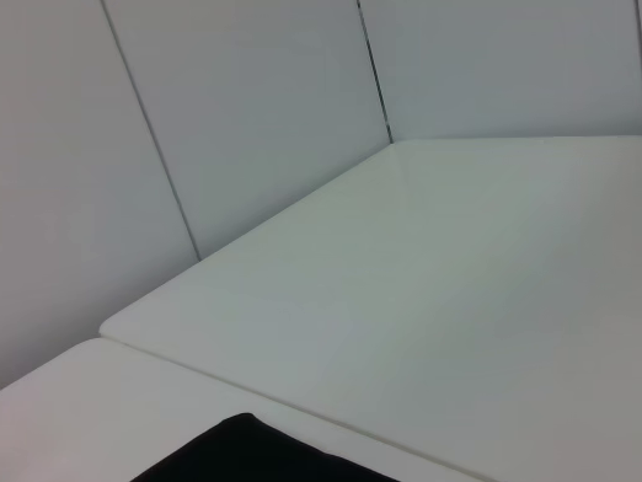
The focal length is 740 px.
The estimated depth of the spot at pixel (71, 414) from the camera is 27.7 inches.
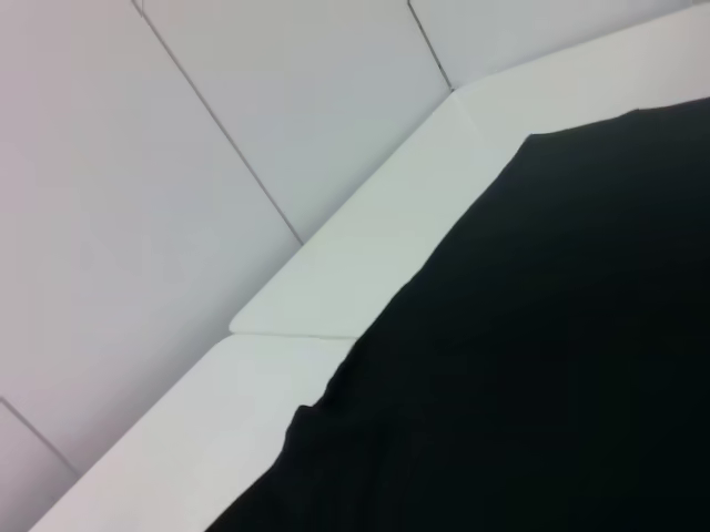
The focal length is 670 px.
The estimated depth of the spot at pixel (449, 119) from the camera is 39.1 inches.
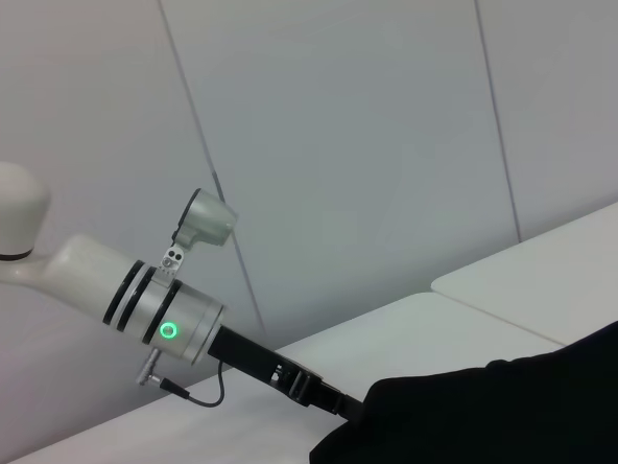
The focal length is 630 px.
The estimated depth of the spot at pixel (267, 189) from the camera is 31.4 inches.
